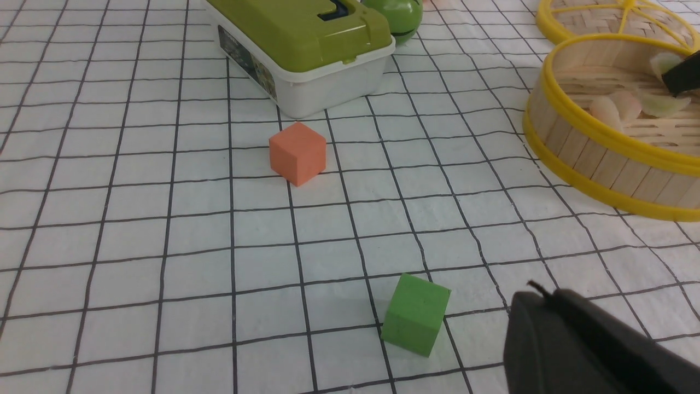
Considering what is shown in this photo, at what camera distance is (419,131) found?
521mm

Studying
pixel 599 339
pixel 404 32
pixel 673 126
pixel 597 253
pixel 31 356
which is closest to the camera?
pixel 599 339

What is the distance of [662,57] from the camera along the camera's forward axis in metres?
0.545

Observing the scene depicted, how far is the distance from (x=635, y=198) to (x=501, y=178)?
4.55 inches

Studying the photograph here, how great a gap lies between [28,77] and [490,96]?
0.512 m

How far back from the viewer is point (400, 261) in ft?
1.288

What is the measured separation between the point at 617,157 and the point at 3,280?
492 millimetres

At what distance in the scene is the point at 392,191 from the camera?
1.480 ft

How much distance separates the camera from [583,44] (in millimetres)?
555

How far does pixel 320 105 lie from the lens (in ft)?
1.713

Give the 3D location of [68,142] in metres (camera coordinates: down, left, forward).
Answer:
(-0.056, 0.265, 0.462)

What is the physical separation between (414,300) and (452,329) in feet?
0.153

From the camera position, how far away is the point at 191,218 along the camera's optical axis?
406 millimetres

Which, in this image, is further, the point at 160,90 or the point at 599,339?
the point at 160,90

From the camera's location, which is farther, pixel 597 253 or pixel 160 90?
pixel 160 90

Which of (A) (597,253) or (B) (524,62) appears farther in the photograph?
(B) (524,62)

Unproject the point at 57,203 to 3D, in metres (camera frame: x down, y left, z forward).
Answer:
(0.001, 0.242, 0.406)

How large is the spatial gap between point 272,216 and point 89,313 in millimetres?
150

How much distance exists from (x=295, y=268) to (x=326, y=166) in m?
0.125

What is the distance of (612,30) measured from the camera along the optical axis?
26.55 inches

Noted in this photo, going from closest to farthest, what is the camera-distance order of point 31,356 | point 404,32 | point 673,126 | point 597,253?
1. point 31,356
2. point 597,253
3. point 673,126
4. point 404,32

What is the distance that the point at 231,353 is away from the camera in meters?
0.325

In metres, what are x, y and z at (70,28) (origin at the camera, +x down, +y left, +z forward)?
(-0.217, 0.351, 0.615)
